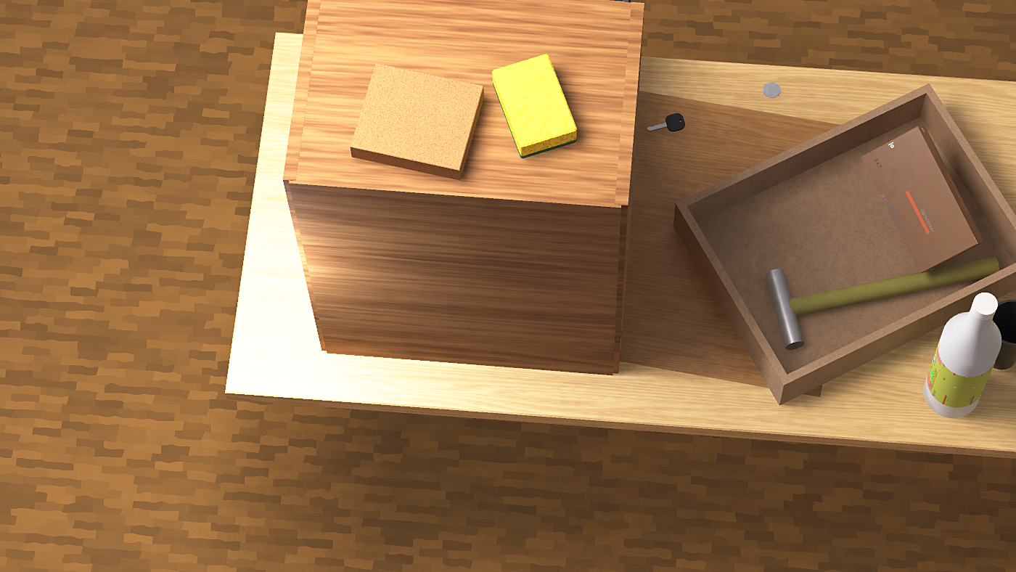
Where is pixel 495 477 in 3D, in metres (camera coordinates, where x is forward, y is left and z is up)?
(4.044, 0.020, -0.305)

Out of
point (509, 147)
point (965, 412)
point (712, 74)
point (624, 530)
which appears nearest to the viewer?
point (509, 147)

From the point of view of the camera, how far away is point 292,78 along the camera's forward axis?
3643 millimetres

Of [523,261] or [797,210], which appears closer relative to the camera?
[523,261]

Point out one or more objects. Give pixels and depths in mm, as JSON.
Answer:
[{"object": "box", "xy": [417, 121], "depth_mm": 2984}, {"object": "coin", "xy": [771, 90], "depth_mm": 3618}]

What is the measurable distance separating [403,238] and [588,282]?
0.805 ft

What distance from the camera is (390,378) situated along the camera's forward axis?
136.01 inches

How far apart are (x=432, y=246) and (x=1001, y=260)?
2.835ft

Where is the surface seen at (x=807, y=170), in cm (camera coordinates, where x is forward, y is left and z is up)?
(356.5, -41.9, 16.2)

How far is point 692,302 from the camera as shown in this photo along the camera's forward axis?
11.453ft

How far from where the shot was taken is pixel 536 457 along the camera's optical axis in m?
4.056

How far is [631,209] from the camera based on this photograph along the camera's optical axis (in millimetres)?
3535

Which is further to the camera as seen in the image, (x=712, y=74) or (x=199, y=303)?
(x=199, y=303)

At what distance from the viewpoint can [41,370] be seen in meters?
4.133

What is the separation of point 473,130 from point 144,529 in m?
1.284

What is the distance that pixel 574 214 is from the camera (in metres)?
2.994

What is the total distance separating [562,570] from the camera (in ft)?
13.058

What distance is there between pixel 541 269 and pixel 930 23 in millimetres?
1454
